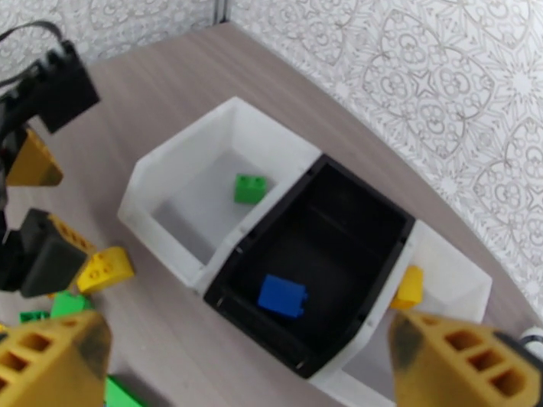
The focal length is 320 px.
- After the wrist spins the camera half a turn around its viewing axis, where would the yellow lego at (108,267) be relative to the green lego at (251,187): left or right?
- Right.
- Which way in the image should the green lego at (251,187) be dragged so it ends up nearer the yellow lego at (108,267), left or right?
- Left.
